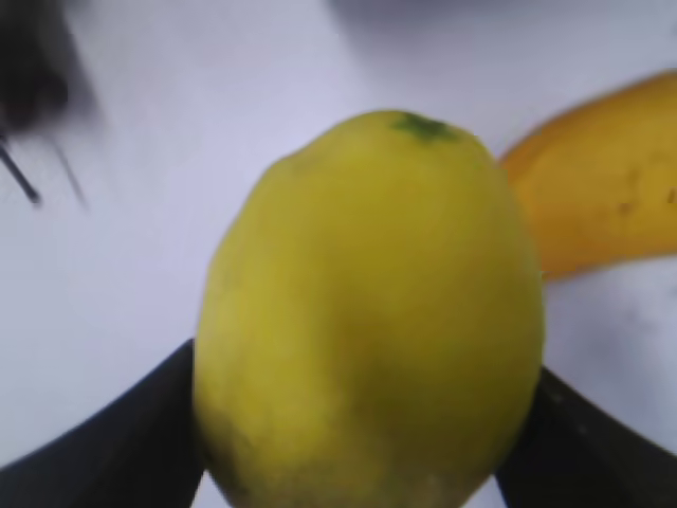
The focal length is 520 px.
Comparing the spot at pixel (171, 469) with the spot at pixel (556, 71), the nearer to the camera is the spot at pixel (171, 469).
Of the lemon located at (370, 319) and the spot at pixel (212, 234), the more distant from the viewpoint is the spot at pixel (212, 234).
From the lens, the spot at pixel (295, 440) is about 7.4 cm away.
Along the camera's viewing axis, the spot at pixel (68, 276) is 25.6 cm out.
